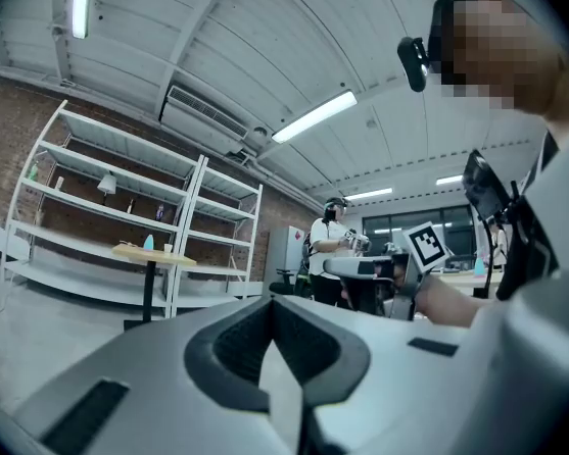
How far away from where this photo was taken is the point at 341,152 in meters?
2.667

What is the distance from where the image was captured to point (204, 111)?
5.377 ft

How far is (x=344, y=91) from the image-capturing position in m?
1.248

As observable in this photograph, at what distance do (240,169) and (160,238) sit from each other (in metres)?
1.946

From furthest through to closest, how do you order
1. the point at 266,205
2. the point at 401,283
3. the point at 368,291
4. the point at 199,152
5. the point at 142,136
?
the point at 266,205 → the point at 199,152 → the point at 142,136 → the point at 368,291 → the point at 401,283

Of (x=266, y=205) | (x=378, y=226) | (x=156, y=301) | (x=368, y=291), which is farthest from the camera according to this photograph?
(x=378, y=226)

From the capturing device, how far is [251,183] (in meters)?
3.121

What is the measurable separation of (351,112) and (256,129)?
1.385 meters

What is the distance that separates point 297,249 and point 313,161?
73.12 inches

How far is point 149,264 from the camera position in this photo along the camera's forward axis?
1.000 meters

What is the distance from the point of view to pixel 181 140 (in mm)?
2039

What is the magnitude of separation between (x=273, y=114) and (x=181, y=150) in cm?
160.1

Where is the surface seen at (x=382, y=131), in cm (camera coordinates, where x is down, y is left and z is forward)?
(-152.1, -159.2, 200.0)

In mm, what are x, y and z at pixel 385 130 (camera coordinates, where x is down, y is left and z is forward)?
(-1526, -1631, 1966)

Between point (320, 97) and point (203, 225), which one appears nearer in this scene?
point (320, 97)

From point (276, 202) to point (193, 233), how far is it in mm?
2285

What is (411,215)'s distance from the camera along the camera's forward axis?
4.023 meters

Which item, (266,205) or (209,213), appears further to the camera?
(266,205)

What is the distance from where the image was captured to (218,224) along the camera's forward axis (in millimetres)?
2494

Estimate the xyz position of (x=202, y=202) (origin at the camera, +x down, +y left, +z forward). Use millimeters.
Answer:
(-303, 998, 1723)

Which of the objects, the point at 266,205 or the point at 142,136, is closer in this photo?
the point at 142,136

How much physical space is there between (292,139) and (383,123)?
4.760 feet

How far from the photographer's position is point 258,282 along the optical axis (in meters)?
3.024
